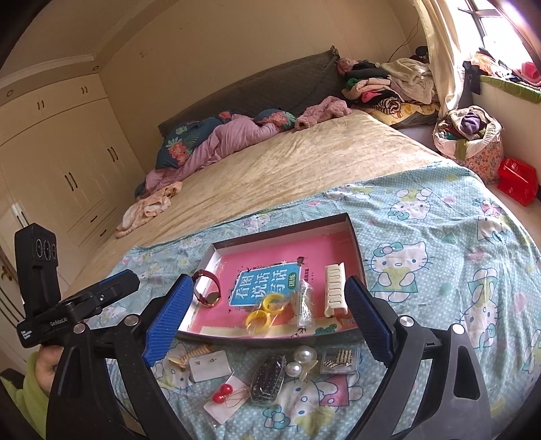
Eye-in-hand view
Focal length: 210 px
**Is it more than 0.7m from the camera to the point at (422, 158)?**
No

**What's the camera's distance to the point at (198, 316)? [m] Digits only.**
0.329

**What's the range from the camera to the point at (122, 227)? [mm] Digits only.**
1041

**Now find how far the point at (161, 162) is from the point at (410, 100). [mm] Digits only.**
1946

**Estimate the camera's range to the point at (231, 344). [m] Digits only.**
0.249

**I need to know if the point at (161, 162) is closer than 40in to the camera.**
No

